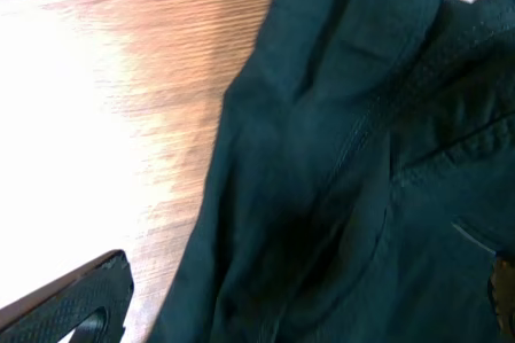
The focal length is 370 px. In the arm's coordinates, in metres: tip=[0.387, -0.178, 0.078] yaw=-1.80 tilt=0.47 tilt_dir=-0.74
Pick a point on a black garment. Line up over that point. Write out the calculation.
Black garment: at (423, 149)
Where the gripper would land: (267, 198)
Error right in the picture ~ 0.072 m
Error up in the picture ~ 0.025 m
Picture right, in the arm's axes = (cos(yaw), sin(yaw)) = (cos(-1.80), sin(-1.80)) = (-0.227, -0.974)
Picture up, in the arm's axes = (-sin(yaw), cos(yaw)) = (0.974, -0.227)
Move = error right * picture right + error up * picture up = 0.072 * (-0.227, -0.974) + 0.025 * (0.974, -0.227) = (0.008, -0.076) m
New position = tip + move = (0.387, -0.178) + (0.008, -0.076) = (0.395, -0.254) m
Length of the move = sqrt(0.008**2 + (-0.076)**2) = 0.076 m
Already lined up (within 0.02 m)? 0.076 >= 0.02, so no
